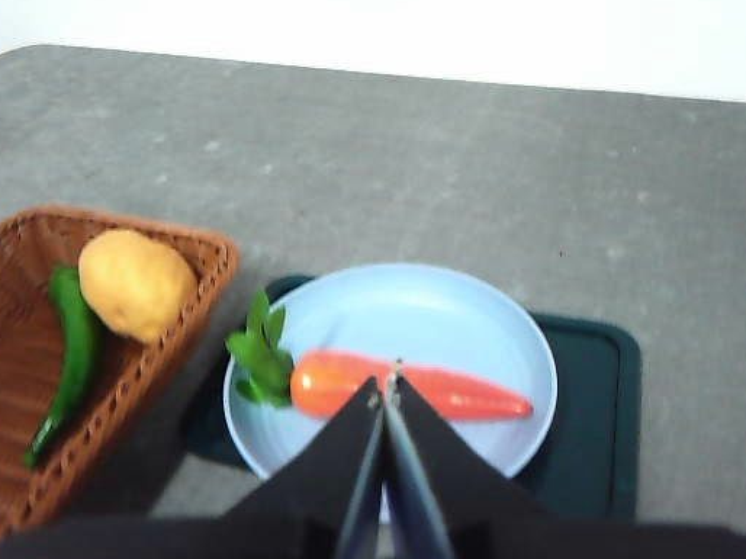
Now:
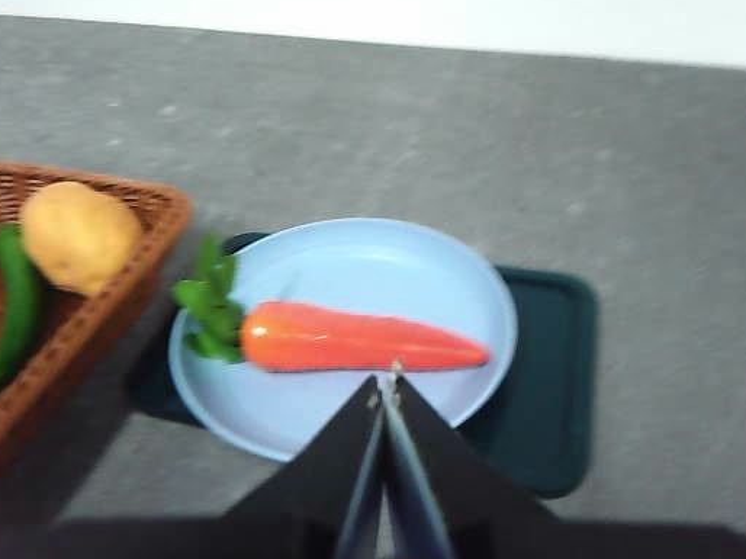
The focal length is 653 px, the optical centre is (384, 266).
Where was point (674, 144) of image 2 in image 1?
[713, 186]
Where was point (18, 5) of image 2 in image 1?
[64, 37]
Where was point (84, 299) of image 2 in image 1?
[142, 347]
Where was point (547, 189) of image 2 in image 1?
[586, 232]
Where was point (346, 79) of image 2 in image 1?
[384, 114]
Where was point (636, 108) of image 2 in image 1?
[674, 147]
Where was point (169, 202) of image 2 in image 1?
[218, 251]
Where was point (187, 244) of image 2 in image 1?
[234, 288]
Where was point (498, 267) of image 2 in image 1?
[537, 314]
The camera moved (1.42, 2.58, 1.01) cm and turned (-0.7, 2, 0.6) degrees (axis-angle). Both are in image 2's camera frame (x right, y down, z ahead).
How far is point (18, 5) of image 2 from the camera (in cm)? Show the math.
Match in image 1: (64, 37)
Lens distortion: small
Without the rotation = (64, 37) rotated by (0.7, -2, -0.6) degrees = (31, 27)
Shift in y = 27 - 5 = 22 px
Pixels from centre = 27 - 266 = -239 px
Depth = (focal length · move down - pixels from centre · move ahead) / shift = (653 · 2.58 - (-239) · 1.01) / 22 = (1684.74 - (-241.39)) / 22 = 1926.13 / 22 = 87.6 cm
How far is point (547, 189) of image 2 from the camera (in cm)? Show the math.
Match in image 1: (586, 232)
Lens distortion: small
Without the rotation = (586, 232) rotated by (0.7, -2, -0.6) degrees = (561, 222)
Shift in y = 222 - 189 = 33 px
Pixels from centre = 222 - 266 = -44 px
Depth = (focal length · move down - pixels from centre · move ahead) / shift = (653 · 2.58 - (-44) · 1.01) / 33 = (1684.74 - (-44.44)) / 33 = 1729.18 / 33 = 52.4 cm
